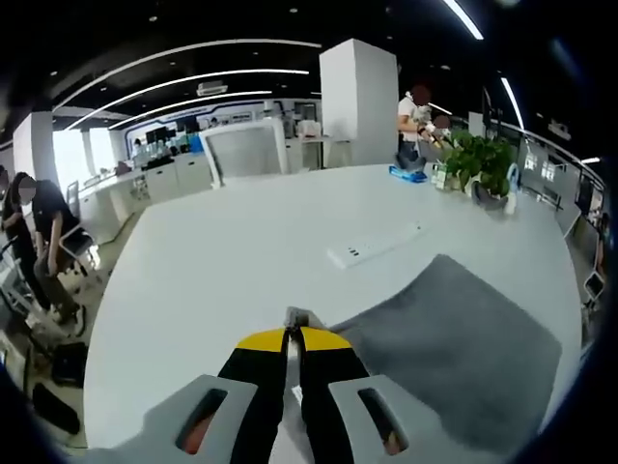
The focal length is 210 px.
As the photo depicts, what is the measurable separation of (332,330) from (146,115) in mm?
7266

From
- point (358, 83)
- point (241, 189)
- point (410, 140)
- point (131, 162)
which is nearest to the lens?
point (241, 189)

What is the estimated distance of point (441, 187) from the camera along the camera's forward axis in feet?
2.191

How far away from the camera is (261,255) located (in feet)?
1.181

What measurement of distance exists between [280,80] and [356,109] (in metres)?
3.875

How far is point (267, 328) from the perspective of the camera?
0.750ft

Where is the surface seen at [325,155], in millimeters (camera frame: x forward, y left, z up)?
(3848, -495, 1587)

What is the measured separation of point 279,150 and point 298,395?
3.121ft

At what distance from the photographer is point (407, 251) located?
0.349 metres

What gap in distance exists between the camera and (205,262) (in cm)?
34.5

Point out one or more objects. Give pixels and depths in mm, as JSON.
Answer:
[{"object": "power strip", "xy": [375, 244], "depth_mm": 379}, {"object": "white worktop", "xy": [222, 251], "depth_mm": 374}, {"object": "grey towel", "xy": [454, 338], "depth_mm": 178}]

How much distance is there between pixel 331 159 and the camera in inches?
145.75

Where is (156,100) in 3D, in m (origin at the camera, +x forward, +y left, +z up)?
(3.870, 4.222, 3.948)

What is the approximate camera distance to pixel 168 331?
0.696ft

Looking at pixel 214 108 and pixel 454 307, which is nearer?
pixel 454 307

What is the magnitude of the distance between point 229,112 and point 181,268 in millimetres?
6690

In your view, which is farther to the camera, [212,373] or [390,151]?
[390,151]

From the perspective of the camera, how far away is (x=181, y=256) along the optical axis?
36.2 cm
